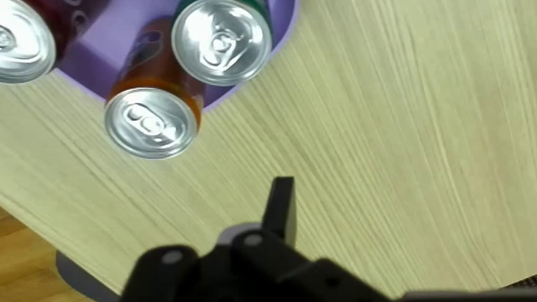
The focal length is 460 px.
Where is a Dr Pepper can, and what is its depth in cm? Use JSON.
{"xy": [17, 12], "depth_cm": 23.4}
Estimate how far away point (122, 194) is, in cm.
45.1
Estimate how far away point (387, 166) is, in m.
0.469
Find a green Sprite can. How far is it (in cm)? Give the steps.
Position in the image: (221, 27)
Edge pixels: (179, 3), (270, 30)
Apparent size = √((270 - 179)² + (30 - 3)²) = 95 px
Actual size ≈ 5.1 cm
Depth = focal length · actual size / apparent size = 460 · 5.1 / 95 = 24.7 cm
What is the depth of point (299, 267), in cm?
9.9
